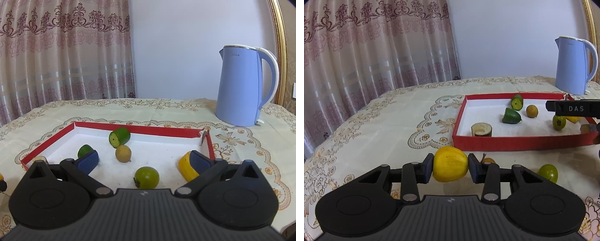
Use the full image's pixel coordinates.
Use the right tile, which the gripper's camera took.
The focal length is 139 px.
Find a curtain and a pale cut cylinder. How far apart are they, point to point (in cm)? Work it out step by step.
Curtain: pixel (369, 46), depth ≈ 69.8 cm
Pale cut cylinder: pixel (481, 129), depth ≈ 22.8 cm
Offset across the image ≈ 78.9 cm
Depth offset = 69.8 − 22.8 = 47.0 cm
Distance = √(offset across the image² + depth offset²) = √(78.9² + 47.0²) = 91.8 cm
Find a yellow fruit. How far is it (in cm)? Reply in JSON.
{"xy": [450, 167], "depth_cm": 12.9}
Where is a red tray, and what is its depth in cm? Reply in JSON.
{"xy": [507, 143], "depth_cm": 20.8}
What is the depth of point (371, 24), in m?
0.630
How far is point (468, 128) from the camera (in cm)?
29.9
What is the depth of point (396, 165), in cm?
23.2
